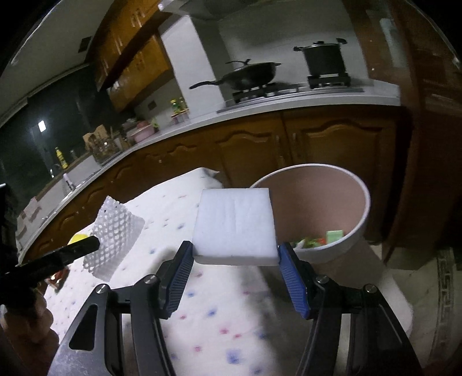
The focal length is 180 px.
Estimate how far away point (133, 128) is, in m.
1.752
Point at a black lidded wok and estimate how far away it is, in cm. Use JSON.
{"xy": [251, 75], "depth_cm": 76.8}
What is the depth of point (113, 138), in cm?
150.5
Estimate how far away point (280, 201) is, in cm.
34.9
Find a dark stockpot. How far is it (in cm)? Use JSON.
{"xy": [325, 59], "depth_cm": 54.6}
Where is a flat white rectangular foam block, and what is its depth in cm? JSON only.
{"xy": [234, 226], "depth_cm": 12.5}
